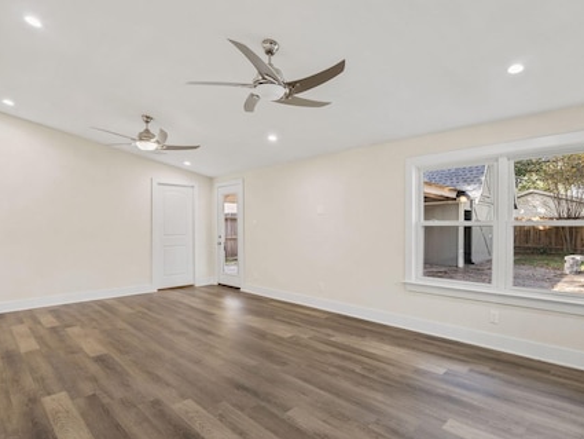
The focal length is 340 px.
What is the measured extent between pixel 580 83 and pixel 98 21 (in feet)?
12.3

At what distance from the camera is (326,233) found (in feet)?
16.3

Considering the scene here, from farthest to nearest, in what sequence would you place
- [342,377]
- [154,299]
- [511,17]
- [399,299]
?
1. [154,299]
2. [399,299]
3. [342,377]
4. [511,17]

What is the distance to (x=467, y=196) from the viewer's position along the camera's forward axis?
11.9 feet

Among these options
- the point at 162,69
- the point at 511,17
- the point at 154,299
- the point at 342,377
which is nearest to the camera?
the point at 511,17

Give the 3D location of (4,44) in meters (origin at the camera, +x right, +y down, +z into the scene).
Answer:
(-2.62, -1.61, 3.37)

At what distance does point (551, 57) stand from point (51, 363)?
15.6 feet

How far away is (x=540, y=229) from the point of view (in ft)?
10.1

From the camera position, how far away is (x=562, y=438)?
71.8 inches

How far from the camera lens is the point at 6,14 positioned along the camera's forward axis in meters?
2.88

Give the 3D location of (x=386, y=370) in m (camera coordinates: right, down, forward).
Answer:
(0.84, 1.31, 2.81)

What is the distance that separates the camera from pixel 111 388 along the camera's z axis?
267 centimetres

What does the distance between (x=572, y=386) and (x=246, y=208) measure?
5265 millimetres

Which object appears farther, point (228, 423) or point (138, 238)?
point (138, 238)

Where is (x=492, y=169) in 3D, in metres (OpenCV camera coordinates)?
(2.14, -0.52, 3.40)

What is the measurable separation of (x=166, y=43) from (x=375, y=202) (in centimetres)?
283

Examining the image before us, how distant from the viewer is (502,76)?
2.51 m

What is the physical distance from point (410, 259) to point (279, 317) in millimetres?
1941

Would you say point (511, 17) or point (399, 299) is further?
point (399, 299)

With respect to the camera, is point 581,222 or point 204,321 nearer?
point 581,222

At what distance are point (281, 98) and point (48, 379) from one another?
9.75ft

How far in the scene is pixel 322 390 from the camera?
252 centimetres

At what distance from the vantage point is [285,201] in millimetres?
5684
